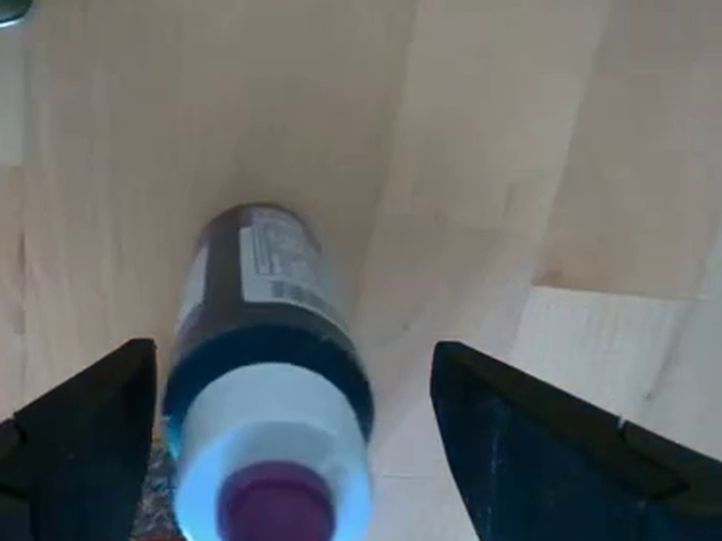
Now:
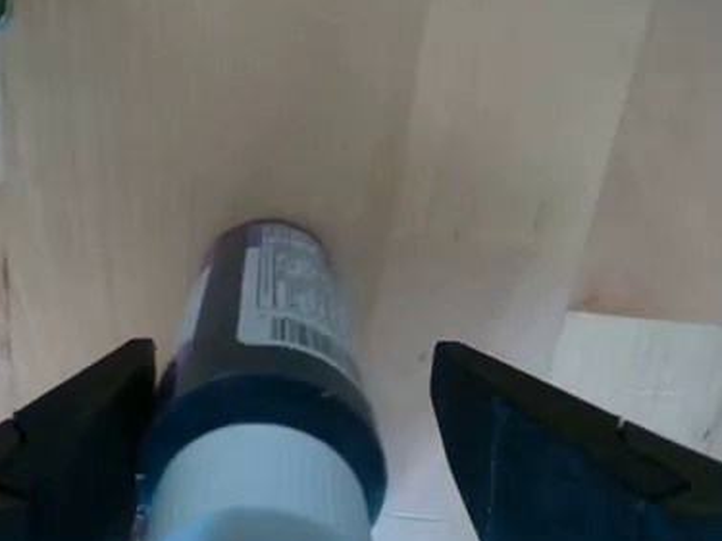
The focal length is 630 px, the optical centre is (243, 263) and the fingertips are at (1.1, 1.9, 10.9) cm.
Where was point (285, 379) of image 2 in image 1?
[287, 328]
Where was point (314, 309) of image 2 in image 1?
[306, 275]
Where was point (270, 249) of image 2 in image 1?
[261, 228]
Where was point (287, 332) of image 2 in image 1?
[286, 292]
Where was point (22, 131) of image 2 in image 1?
[42, 117]
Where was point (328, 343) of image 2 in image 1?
[320, 303]
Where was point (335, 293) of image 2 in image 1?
[322, 265]
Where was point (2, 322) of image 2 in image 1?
[17, 297]
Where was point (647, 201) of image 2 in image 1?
[601, 187]
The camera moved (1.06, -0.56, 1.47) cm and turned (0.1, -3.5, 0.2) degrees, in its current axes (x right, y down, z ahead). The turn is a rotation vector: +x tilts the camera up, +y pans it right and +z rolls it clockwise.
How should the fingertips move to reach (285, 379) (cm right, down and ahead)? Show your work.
Match in image 1: (287, 328)
Lens distortion: small
With the camera's turn undone = (287, 328) rotated by (-0.1, 3.5, -0.2) degrees = (326, 329)
Shift in y = 329 - 379 = -50 px
Pixels from centre = 329 - 263 = 66 px
Depth = (focal length × move down - pixels from centre × move ahead) / shift = (630 × (-0.56) - 66 × 1.47) / (-50) = (-352.8 - 97.02) / (-50) = -449.82 / (-50) = 9.0 cm
Right of the camera = (x - centre x) × depth / focal length = (285 - 243) × 9.0 / 630 = 0.6 cm
Down from the camera = (y - centre y) × depth / focal length = (379 - 263) × 9.0 / 630 = 1.7 cm
From the fingertips = (right, down, depth) - fingertips = (0.6, 1.7, 9.0) - (1.1, 1.9, 10.9) = (-0.5, -0.2, -1.9) cm
Would the fingertips close on that exact spot? yes
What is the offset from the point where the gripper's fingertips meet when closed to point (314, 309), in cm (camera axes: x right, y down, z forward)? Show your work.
Match in image 1: (306, 275)
Lens distortion: small
With the camera's turn undone = (306, 275) rotated by (-0.1, 3.5, -0.2) degrees = (345, 276)
Shift in y = 276 - 309 = -33 px
Pixels from centre = 276 - 263 = 13 px
Depth = (focal length × move down - pixels from centre × move ahead) / shift = (630 × (-0.56) - 13 × 1.47) / (-33) = (-352.8 - 19.11) / (-33) = -371.91 / (-33) = 11.3 cm
Right of the camera = (x - centre x) × depth / focal length = (314 - 243) × 11.3 / 630 = 1.3 cm
Down from the camera = (y - centre y) × depth / focal length = (309 - 263) × 11.3 / 630 = 0.8 cm
From the fingertips = (right, down, depth) - fingertips = (1.3, 0.8, 11.3) - (1.1, 1.9, 10.9) = (0.2, -1.1, 0.4) cm
Would the fingertips close on that exact spot? maybe
